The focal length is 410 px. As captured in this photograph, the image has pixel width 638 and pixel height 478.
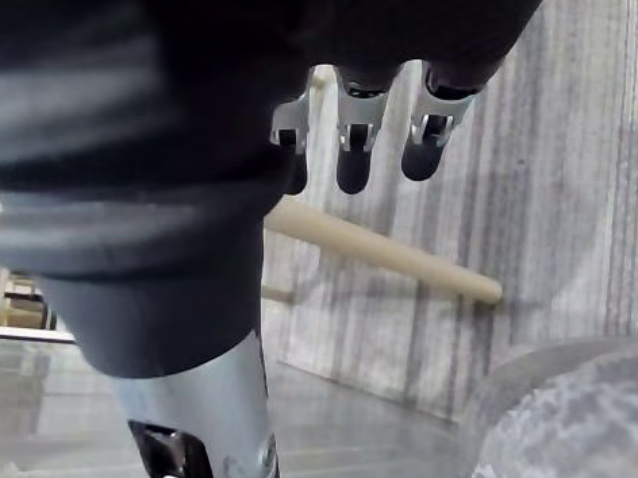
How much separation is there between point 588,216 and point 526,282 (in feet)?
0.258

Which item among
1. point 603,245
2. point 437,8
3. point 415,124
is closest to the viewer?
point 437,8

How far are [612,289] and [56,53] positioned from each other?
1.365 feet

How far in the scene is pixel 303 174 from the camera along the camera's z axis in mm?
172

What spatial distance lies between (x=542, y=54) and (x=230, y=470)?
1.725 ft

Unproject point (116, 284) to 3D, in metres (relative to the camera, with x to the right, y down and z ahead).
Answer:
(-0.025, 0.006, 0.050)

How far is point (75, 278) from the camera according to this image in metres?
0.050

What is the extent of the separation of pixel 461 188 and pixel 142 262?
0.492 meters

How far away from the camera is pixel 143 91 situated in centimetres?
4.4

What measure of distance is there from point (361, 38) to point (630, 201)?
0.385 m

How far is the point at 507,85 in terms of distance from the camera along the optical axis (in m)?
0.486

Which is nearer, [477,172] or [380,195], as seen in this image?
[477,172]

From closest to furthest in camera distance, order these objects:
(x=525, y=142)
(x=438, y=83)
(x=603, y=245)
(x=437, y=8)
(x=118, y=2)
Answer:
(x=118, y=2) → (x=437, y=8) → (x=438, y=83) → (x=603, y=245) → (x=525, y=142)

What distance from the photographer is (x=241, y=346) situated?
59 millimetres

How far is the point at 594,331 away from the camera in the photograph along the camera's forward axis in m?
0.350

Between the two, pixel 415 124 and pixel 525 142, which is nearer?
pixel 415 124

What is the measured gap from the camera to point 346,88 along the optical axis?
14.8cm

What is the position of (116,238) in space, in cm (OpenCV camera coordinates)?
(-2.4, 0.0, 4.8)

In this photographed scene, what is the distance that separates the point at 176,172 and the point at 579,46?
503 mm

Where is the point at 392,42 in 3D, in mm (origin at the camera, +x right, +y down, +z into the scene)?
(12, -33, 74)

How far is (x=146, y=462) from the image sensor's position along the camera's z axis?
59 millimetres

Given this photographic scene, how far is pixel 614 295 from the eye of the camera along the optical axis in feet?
1.136
